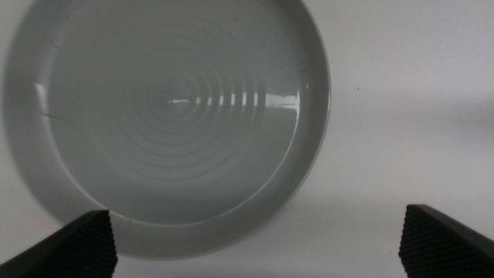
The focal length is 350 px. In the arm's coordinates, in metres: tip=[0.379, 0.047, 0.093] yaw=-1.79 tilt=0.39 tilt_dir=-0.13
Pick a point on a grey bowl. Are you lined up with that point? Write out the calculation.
Grey bowl: pixel (167, 123)
Going straight down, the gripper lands at: (263, 197)
Error right in the picture ≈ -0.058 m
Error up in the picture ≈ 0.043 m
Picture right, in the arm's axes = (cos(yaw), sin(yaw)) = (cos(-1.79), sin(-1.79)) = (-0.217, -0.976)
Picture up, in the arm's axes = (-sin(yaw), cos(yaw)) = (0.976, -0.217)
Move = error right × picture right + error up × picture up = -0.058 × (-0.217, -0.976) + 0.043 × (0.976, -0.217) = (0.055, 0.047) m
Target = tip + move = (0.379, 0.047) + (0.055, 0.047) = (0.434, 0.094) m
Length of the move = √(0.055² + 0.047²) = 0.072 m
Lined up (within 0.02 m)? 0.072 ≥ 0.02, so no
